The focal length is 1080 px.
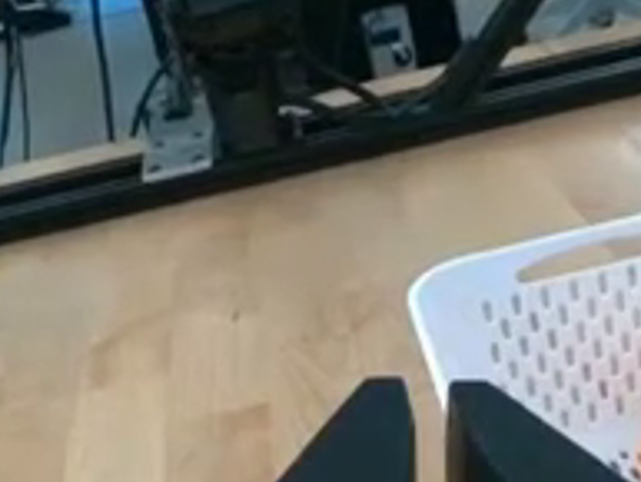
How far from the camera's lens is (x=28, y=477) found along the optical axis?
48.5 cm

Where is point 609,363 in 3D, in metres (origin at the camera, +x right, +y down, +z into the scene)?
(0.110, 0.047, 0.408)

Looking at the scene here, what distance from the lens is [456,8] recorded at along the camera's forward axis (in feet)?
3.659

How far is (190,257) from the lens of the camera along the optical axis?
666 mm

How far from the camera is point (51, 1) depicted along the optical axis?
122.8 cm

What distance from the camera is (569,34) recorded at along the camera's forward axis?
0.853m

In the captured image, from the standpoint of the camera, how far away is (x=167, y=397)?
522 millimetres

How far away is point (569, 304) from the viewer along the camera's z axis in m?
0.403

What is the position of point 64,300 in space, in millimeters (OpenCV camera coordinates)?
(-152, 36, 644)

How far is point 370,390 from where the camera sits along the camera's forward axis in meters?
0.103

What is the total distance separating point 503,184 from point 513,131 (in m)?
0.085

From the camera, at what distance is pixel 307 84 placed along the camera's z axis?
80.9 centimetres

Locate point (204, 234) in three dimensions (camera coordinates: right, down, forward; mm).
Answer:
(-74, -4, 696)
